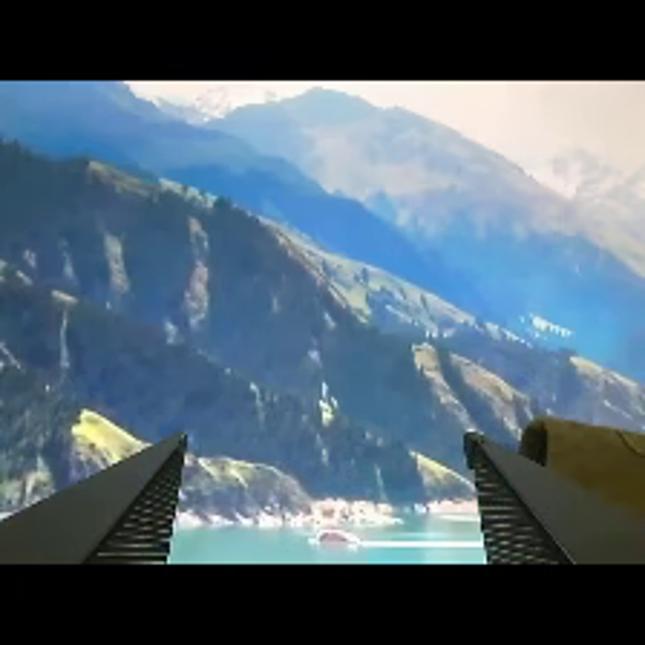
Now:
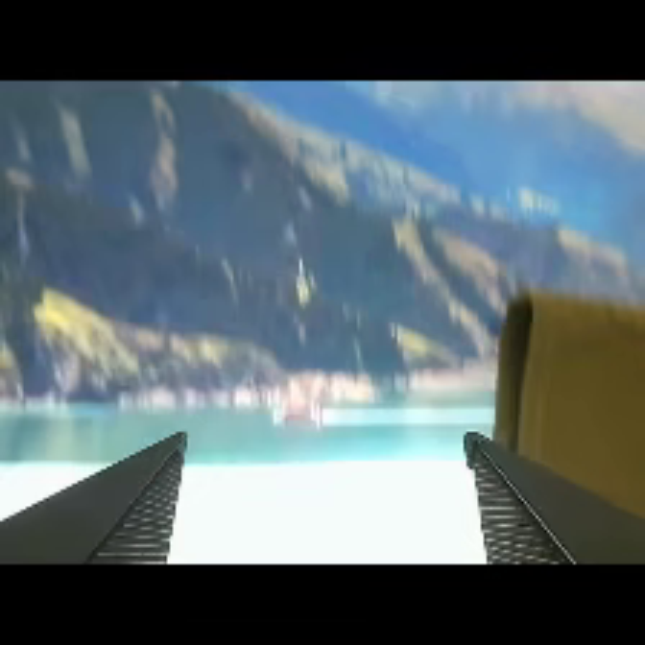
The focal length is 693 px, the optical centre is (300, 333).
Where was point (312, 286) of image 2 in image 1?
[335, 407]
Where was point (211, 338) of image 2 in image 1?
[238, 459]
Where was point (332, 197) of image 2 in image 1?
[355, 320]
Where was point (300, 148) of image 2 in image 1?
[325, 270]
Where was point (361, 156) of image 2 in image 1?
[382, 281]
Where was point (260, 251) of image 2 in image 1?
[286, 372]
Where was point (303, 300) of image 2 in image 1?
[326, 422]
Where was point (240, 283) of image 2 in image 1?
[266, 403]
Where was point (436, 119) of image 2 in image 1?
[452, 246]
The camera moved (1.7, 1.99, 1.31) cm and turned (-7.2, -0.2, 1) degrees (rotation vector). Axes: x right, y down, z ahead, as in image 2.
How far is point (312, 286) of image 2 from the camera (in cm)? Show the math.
Same point in image 1: (335, 407)
Lens distortion: small
Without the rotation = (335, 407) rotated by (7.2, 0.2, -1) degrees = (338, 319)
Parallax in y = 319 - 286 = 33 px
Pixels from centre = 319 - 333 = -14 px
Depth = (focal length * move down - pixels from centre * move ahead) / parallax = (693 * 1.99 - (-14) * 1.31) / 33 = (1379.07 - (-18.34)) / 33 = 1397.41 / 33 = 42.3 cm
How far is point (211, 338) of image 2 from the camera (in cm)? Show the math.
Same point in image 1: (238, 459)
Lens distortion: small
Without the rotation = (238, 459) rotated by (7.2, 0.2, -1) degrees = (243, 372)
Parallax in y = 372 - 338 = 34 px
Pixels from centre = 372 - 333 = 39 px
Depth = (focal length * move down - pixels from centre * move ahead) / parallax = (693 * 1.99 - 39 * 1.31) / 34 = (1379.07 - 51.09) / 34 = 1327.98 / 34 = 39.1 cm
